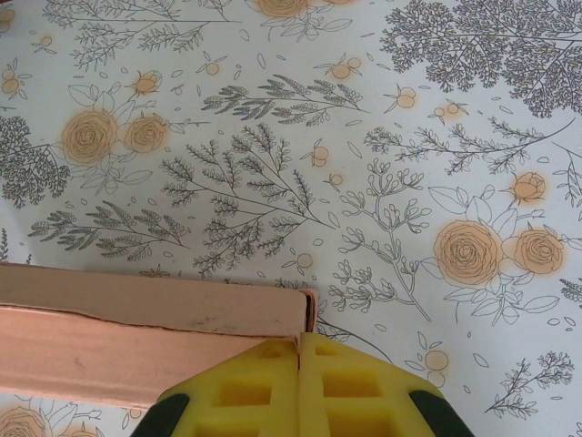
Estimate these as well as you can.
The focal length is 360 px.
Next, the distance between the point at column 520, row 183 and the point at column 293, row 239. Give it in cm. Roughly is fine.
Close to 14 centimetres.
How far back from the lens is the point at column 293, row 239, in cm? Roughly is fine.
Its depth is about 22 centimetres.
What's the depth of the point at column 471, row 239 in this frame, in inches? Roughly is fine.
Close to 8 inches.
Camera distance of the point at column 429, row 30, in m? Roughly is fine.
Looks like 0.24 metres.
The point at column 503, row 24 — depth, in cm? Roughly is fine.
Its depth is about 24 centimetres.
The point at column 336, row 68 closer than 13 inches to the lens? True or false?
true
